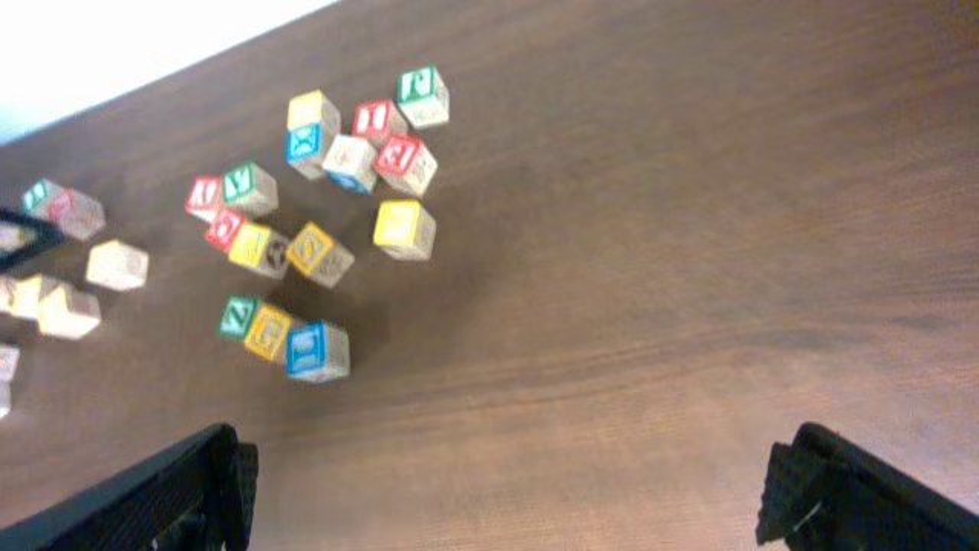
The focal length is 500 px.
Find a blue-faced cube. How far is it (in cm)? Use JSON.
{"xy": [317, 343], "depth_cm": 33.0}
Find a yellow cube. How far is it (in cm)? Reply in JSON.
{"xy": [406, 222], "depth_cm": 33.9}
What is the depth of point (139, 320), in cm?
43.2
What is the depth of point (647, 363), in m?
0.291
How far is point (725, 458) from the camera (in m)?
0.263
